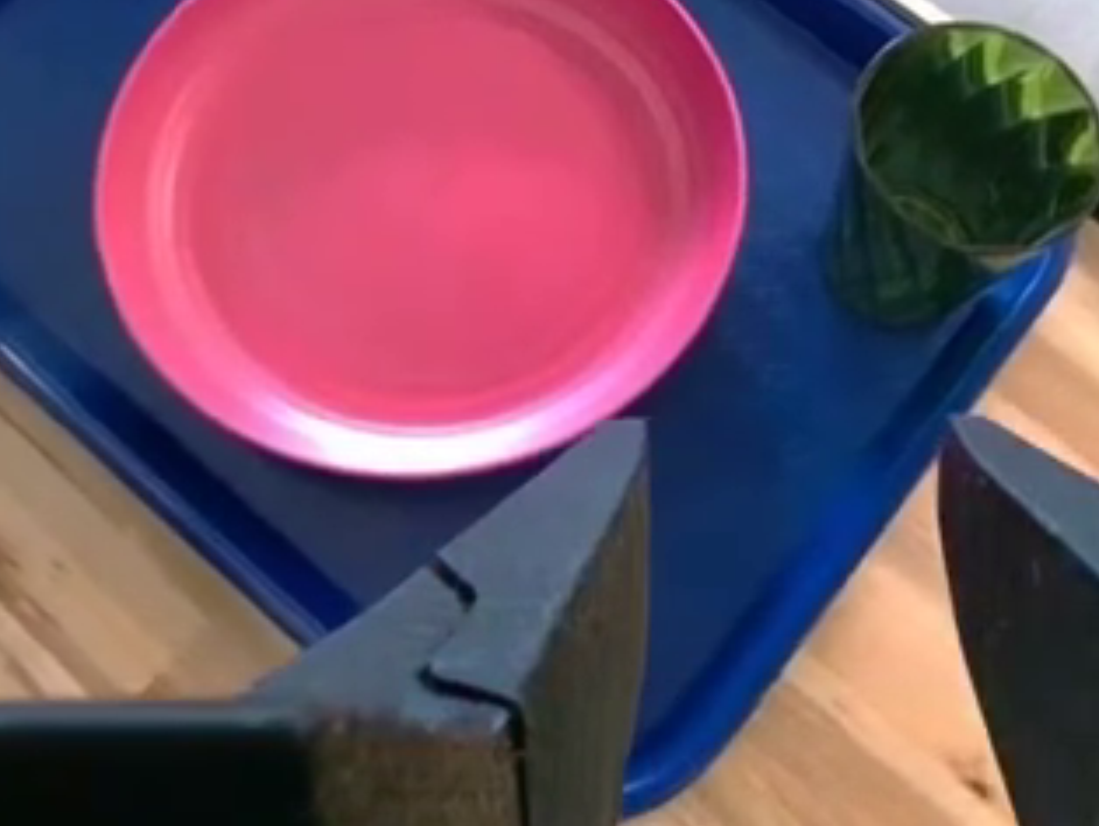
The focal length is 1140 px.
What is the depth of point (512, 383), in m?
0.447
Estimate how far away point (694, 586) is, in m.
0.436
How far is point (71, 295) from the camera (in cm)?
45.3
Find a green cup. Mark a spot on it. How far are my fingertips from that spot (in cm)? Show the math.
Where the fingertips would meet: at (811, 463), depth ≈ 10.9 cm
Green cup: at (978, 131), depth ≈ 44.0 cm
Ahead = object depth − fingertip depth = 44.0 − 10.9 = 33.1 cm
Right of the fingertips ≈ 9.6 cm
Down from the fingertips ≈ -7.2 cm
Straight-line distance = √(ahead² + right² + down²) = √(33.1² + 9.6² + (-7.2)²) = 35.2 cm
